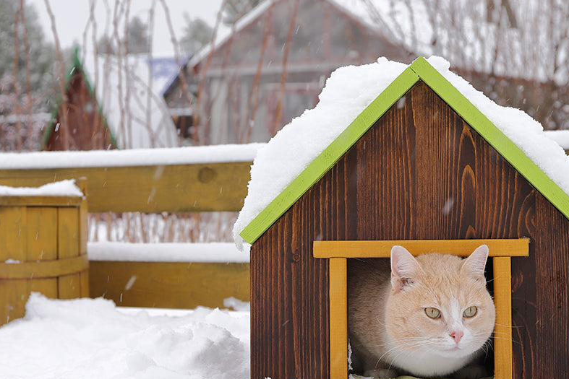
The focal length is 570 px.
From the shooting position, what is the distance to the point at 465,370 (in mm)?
2004

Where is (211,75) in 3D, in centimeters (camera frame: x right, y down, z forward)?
(-147, -229, 1159)

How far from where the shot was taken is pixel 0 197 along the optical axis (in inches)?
102

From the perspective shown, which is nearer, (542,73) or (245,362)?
(245,362)

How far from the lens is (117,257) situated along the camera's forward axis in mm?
3281

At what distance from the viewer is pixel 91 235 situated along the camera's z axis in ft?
18.9

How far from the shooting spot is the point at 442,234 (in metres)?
1.81

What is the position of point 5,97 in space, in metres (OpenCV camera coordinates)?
(-2.36, -0.78, 4.82)

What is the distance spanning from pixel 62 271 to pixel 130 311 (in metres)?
0.77

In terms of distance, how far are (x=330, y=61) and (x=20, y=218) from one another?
21.7ft

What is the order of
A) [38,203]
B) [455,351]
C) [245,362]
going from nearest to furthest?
1. [455,351]
2. [245,362]
3. [38,203]

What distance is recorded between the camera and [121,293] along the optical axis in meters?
3.22

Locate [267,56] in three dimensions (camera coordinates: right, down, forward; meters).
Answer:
(-0.32, -2.53, 11.05)

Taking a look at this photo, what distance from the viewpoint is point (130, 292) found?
3217mm

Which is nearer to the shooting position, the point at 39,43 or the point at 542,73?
the point at 542,73

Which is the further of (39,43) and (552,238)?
(39,43)

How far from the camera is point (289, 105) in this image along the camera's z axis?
459 inches

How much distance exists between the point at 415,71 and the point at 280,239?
2.16ft

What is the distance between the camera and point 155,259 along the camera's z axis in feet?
10.6

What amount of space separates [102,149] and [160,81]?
34.1ft

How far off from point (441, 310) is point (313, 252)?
0.43 m

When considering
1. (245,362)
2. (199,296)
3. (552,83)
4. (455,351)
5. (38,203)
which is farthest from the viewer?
(552,83)

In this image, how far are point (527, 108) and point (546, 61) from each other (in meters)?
0.46
